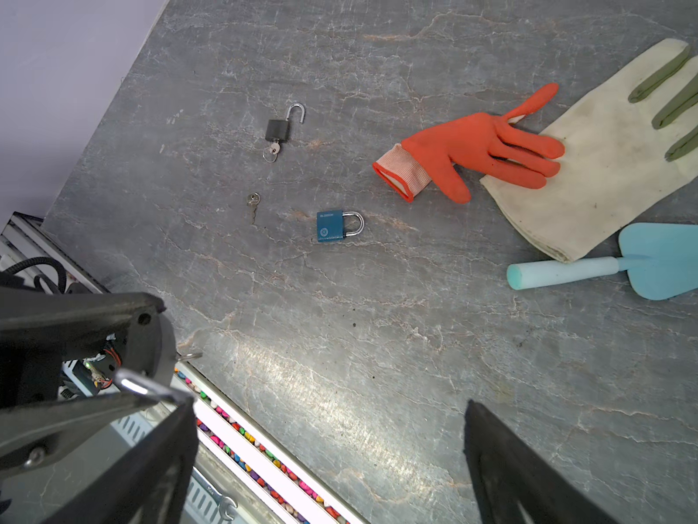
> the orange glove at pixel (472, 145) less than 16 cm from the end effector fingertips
No
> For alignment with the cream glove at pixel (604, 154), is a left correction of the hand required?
No
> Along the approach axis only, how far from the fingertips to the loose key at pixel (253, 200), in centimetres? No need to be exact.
36 cm
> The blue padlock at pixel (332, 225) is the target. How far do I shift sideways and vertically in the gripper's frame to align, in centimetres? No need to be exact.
1 cm to the right / 5 cm down
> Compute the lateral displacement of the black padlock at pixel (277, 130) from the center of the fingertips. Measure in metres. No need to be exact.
0.07 m to the left
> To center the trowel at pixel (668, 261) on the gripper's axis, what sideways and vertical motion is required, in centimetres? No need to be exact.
33 cm to the right / 5 cm down
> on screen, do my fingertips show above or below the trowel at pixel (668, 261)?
Below
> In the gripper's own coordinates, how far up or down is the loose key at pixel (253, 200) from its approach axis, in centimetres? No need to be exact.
4 cm down
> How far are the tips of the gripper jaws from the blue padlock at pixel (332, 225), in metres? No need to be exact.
0.30 m
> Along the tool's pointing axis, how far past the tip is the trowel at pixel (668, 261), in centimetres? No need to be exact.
19 cm
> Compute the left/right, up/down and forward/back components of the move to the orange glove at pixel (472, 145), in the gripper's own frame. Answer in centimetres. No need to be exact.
17 cm to the right / 4 cm up / 29 cm forward
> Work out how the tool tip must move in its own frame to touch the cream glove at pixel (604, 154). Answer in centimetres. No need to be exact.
30 cm to the right / 3 cm up / 26 cm forward
